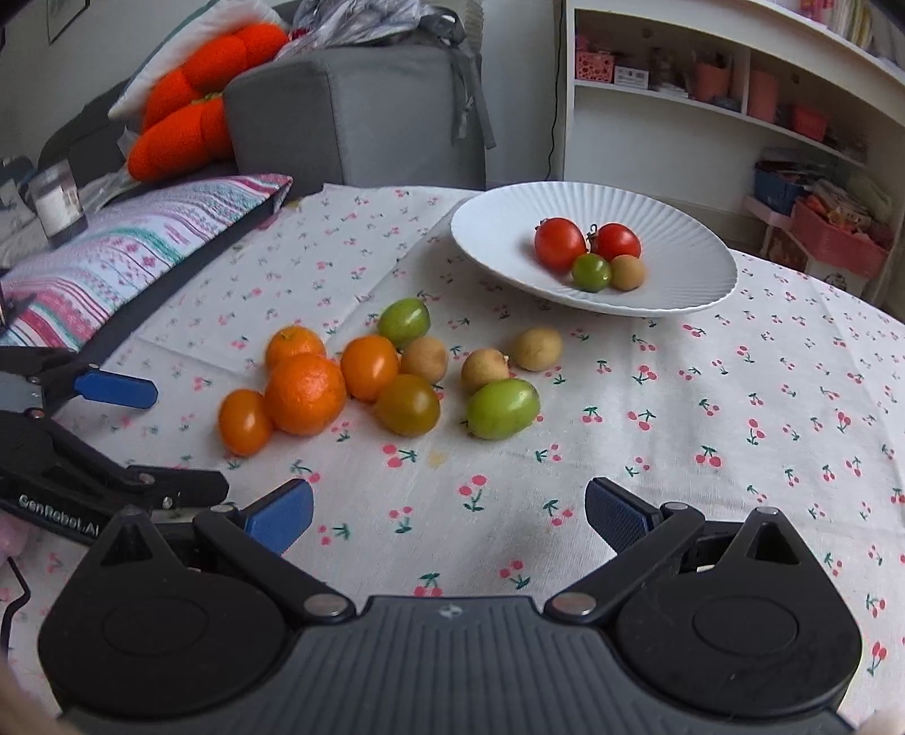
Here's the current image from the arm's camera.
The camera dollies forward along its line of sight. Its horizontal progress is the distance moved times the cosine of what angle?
42 deg
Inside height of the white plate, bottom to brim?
0.035 metres
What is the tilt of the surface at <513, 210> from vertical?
59 deg
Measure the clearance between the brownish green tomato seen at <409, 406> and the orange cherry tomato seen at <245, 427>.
0.053 metres
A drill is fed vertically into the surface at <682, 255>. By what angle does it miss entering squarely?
25 deg
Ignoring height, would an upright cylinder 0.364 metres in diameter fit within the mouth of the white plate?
no
